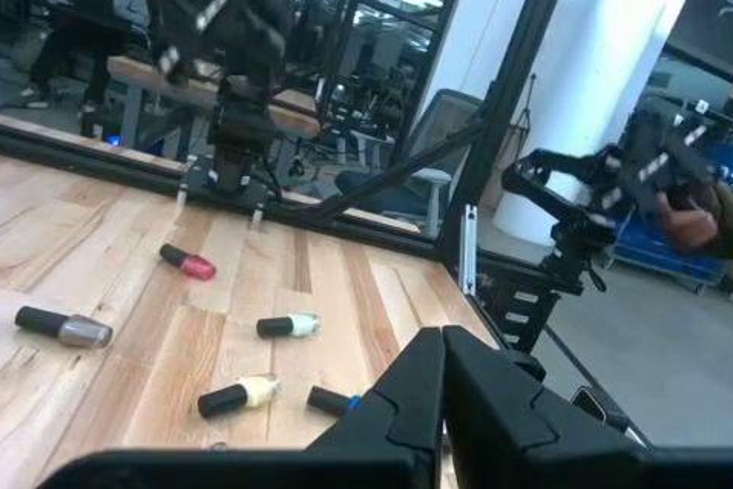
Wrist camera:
so is the dark cap seen at (40, 321) left of the tool tip or what
Yes or no?
Yes.
How much does the wrist need to advance for the fingertips to be even with the dark cap seen at (40, 321)?
Approx. 0.228 m.
